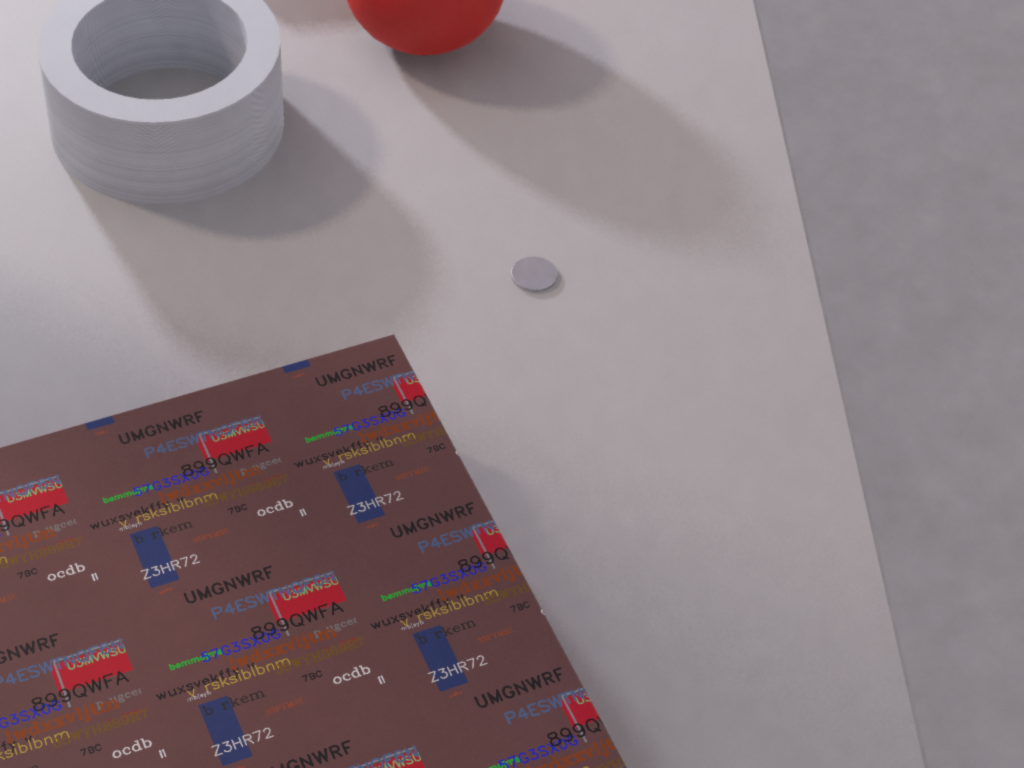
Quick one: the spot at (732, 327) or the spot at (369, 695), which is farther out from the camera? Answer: The farther one is the spot at (732, 327).
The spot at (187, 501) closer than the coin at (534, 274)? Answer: Yes
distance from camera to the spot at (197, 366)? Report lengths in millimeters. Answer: 893 millimeters or so.
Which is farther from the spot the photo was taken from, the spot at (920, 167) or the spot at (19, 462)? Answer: It's the spot at (920, 167).
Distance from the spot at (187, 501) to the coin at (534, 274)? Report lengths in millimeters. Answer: About 217 millimeters, straight-line.
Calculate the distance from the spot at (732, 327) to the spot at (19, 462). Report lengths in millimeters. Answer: It comes to 305 millimeters.
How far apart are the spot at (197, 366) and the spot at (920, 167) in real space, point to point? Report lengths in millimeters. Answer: It's about 1440 millimeters.
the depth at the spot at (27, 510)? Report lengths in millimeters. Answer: Estimated at 773 millimeters.
